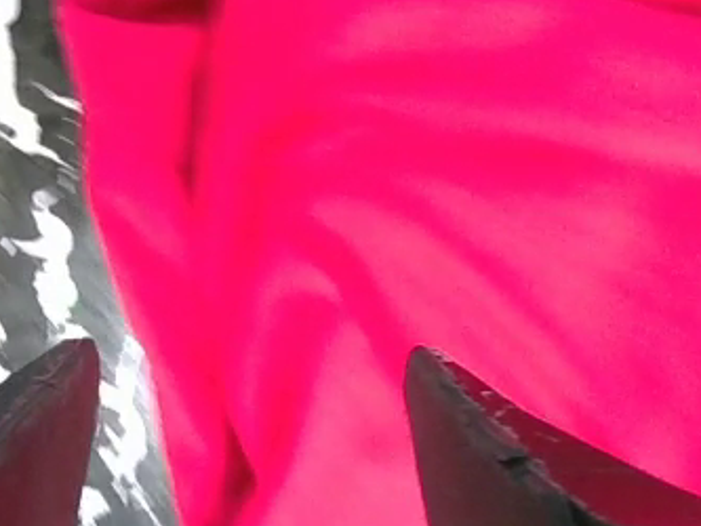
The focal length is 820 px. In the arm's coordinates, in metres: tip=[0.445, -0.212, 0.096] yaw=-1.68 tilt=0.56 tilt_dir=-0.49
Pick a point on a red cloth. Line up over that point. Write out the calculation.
Red cloth: pixel (634, 188)
Going straight down, the gripper lands at: (211, 281)
Offset right in the image ~ 0.108 m
Offset up in the image ~ 0.017 m
Image right, in the arm's axes = (cos(yaw), sin(yaw)) = (cos(-1.68), sin(-1.68)) = (-0.109, -0.994)
Image up, in the arm's axes = (-sin(yaw), cos(yaw)) = (0.994, -0.109)
Move = offset right * image right + offset up * image up = 0.108 * (-0.109, -0.994) + 0.017 * (0.994, -0.109) = (0.005, -0.109) m
Goal = tip + move = (0.445, -0.212) + (0.005, -0.109) = (0.450, -0.321) m
Distance to move = sqrt(0.005**2 + (-0.109)**2) = 0.109 m
Lined up before the move (within 0.02 m)? 0.109 >= 0.02, so no
